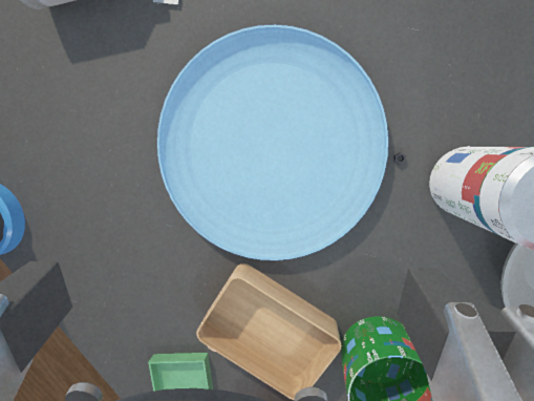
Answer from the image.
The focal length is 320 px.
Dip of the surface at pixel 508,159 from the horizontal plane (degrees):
90
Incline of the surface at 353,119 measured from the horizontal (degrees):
10
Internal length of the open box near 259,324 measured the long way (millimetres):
127
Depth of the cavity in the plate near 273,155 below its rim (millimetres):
14
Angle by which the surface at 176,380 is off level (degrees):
0
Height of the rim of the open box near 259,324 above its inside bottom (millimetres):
34
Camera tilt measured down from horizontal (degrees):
79
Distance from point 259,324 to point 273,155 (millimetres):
189
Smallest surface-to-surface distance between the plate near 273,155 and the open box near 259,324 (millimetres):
14
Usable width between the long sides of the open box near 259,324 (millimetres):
82
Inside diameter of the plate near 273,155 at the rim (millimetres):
222
